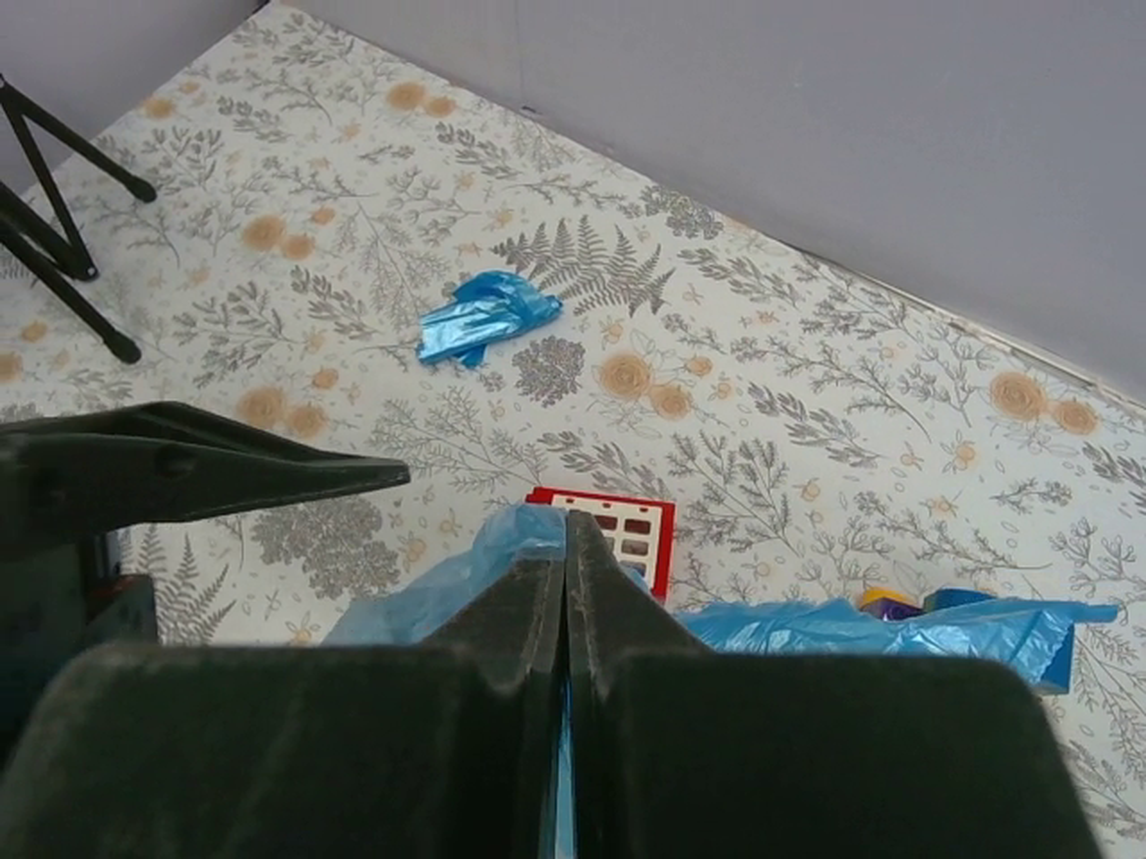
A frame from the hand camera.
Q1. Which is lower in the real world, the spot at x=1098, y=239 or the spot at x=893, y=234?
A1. spot at x=893, y=234

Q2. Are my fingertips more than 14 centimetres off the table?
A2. Yes.

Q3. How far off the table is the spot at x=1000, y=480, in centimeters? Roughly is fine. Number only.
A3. 0

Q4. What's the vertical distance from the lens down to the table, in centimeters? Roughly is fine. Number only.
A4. 48

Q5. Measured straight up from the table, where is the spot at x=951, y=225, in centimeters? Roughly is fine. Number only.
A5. 6

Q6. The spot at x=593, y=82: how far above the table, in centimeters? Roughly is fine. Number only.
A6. 6

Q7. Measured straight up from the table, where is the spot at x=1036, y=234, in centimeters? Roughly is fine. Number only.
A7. 8

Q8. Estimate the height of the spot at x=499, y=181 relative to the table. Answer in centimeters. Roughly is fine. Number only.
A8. 0

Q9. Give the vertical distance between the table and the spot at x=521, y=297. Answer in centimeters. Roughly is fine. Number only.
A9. 3

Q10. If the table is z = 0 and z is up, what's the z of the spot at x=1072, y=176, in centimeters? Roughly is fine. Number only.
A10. 13

